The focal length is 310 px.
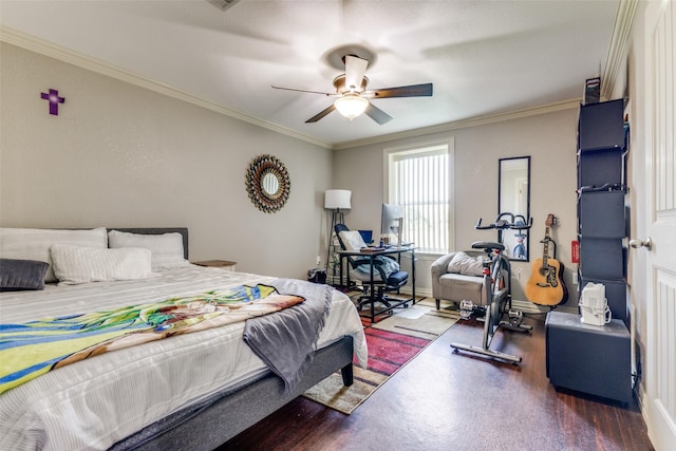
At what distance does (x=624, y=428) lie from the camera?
1691mm

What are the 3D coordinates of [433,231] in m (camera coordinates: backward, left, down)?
(-4.77, -1.47, 0.10)

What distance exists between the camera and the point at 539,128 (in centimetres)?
383

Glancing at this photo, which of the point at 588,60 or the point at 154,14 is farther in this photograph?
the point at 588,60

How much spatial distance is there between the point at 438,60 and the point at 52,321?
125 inches

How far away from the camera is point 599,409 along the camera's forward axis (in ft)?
6.12

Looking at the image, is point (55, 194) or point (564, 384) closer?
point (564, 384)

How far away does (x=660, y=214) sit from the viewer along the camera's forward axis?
1377 millimetres

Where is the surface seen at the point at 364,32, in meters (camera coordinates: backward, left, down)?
(-2.34, -0.20, -1.46)

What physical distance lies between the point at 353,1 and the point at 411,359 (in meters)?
2.65

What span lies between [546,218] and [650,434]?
267 cm

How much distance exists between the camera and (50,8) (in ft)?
6.98

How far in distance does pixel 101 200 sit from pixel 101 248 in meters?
0.65

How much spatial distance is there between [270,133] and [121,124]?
1898mm

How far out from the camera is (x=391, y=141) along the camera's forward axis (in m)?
5.07

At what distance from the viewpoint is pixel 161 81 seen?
125 inches

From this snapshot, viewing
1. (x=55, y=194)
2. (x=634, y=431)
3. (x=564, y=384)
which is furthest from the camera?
(x=55, y=194)

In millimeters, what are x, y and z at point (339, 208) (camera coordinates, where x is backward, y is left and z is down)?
(-5430, -28, -295)

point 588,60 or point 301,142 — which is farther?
point 301,142

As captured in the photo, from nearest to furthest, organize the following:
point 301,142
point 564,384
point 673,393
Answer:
point 673,393 → point 564,384 → point 301,142

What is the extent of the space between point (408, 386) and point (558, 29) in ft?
9.25

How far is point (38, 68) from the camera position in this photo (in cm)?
250

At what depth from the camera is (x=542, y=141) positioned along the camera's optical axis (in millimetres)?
3807
